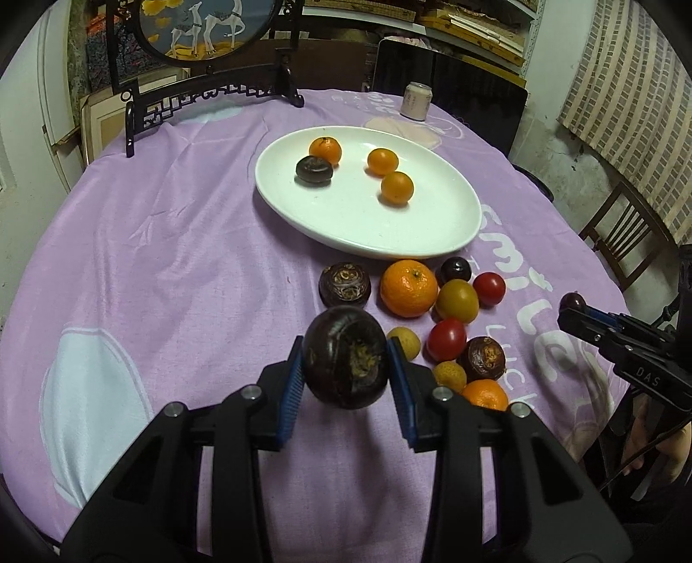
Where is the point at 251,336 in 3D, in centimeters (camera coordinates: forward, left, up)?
(17.3, 6.5, -4.2)

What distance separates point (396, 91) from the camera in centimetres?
246.2

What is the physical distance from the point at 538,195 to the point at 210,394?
56.5cm

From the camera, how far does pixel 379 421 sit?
0.493 feet

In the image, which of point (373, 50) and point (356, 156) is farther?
point (373, 50)

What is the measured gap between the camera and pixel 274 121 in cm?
42.0

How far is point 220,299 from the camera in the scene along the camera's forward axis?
0.186m

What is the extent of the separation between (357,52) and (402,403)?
4.455 ft

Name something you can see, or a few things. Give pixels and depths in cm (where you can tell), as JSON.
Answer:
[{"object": "white oval plate", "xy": [433, 234], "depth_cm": 26.4}, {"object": "yellow-green fruit", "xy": [456, 300], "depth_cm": 18.8}, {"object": "dark brown water chestnut", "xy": [345, 356]}, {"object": "large mandarin", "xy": [409, 287], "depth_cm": 18.7}, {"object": "wooden chair", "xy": [623, 234]}]

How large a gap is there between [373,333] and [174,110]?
0.576 metres

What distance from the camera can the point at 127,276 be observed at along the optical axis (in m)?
0.180

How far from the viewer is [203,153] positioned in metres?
0.323

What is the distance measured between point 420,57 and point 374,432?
2934mm

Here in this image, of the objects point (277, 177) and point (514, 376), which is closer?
point (514, 376)

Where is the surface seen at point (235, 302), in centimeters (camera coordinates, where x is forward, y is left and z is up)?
(18.7, 8.3, -2.0)

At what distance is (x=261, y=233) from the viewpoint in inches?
9.28

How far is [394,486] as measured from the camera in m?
0.121

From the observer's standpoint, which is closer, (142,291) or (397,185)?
(142,291)
